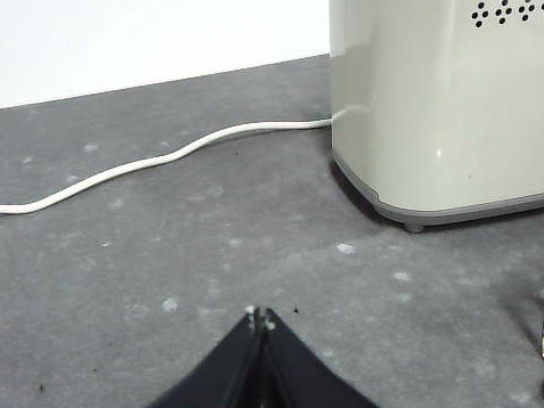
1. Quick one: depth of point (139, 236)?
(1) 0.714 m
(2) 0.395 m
2
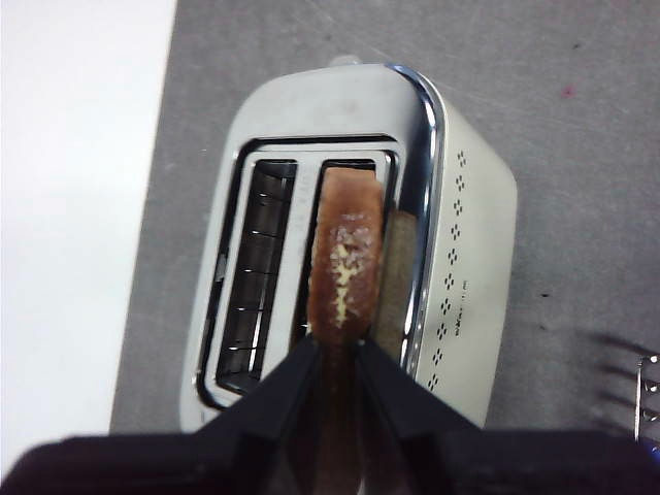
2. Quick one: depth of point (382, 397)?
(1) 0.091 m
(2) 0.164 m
1
